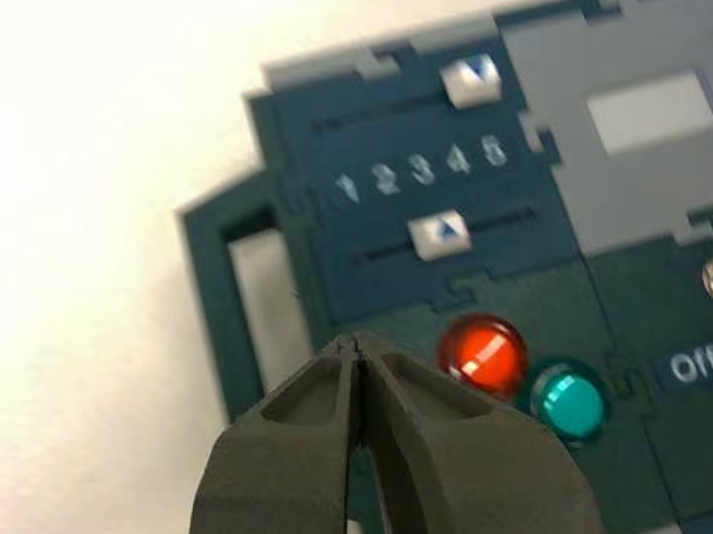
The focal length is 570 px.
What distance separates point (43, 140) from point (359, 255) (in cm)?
21.1

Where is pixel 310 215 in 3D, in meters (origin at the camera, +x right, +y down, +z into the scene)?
(-0.018, -0.020, 0.219)

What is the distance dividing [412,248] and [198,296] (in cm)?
8.4

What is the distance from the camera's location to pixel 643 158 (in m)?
0.234

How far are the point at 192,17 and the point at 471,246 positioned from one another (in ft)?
0.743

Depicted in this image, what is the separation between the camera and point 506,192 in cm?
22.7

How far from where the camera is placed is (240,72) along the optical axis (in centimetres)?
32.3

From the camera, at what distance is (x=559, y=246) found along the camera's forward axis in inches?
8.83

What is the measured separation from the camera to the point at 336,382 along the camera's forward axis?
10.7 centimetres

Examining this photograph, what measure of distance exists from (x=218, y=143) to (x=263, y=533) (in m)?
0.274

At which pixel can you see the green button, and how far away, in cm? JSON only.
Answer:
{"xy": [566, 403], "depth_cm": 20.5}

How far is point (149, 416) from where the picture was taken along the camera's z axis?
284mm

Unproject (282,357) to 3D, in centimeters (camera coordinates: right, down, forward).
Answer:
(-3.8, 4.5, 28.2)

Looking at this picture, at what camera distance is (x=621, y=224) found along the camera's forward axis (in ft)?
0.748

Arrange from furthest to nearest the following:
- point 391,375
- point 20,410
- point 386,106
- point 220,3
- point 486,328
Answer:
point 220,3 > point 20,410 > point 386,106 > point 486,328 > point 391,375

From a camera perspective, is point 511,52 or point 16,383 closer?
point 511,52

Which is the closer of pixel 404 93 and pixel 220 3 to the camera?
pixel 404 93

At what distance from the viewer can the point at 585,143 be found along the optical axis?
0.765 ft
